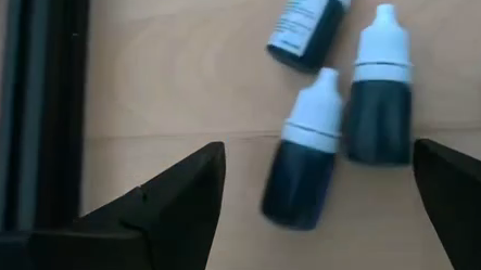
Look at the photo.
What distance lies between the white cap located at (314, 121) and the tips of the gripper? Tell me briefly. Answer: roughly 1.1 cm
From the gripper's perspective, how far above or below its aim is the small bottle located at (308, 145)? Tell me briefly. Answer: Shift 0.5 cm up to line up.
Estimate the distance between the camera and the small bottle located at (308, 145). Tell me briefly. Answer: Roughly 10.4 cm.
